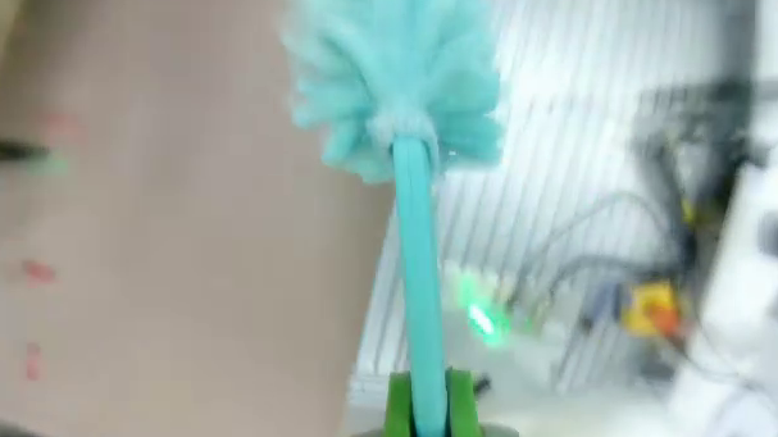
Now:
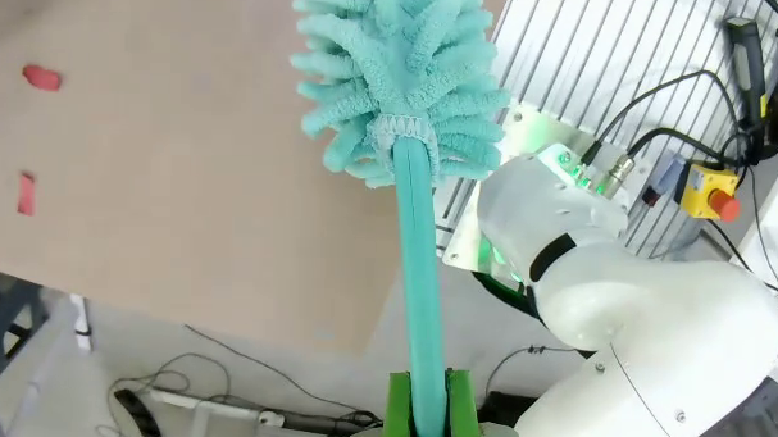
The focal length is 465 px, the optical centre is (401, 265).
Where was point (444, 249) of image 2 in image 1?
hidden
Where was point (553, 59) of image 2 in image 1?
[467, 218]
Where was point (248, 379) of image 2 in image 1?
out of view
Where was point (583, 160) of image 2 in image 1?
[510, 304]
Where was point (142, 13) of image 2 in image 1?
[110, 223]
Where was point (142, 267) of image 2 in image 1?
[131, 428]
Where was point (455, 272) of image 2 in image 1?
hidden
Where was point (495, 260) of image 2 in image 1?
hidden
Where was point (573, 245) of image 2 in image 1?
[487, 388]
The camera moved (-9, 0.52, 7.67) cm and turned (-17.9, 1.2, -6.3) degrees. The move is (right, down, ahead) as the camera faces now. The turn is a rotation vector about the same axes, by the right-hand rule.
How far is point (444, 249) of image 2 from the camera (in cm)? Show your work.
Match in image 1: hidden, so can't triangulate
Estimated depth ≈ 63.8 cm
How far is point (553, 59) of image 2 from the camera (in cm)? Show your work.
Match in image 1: (467, 218)
Lens distortion: too large to triangulate
Estimated depth ≈ 50.9 cm
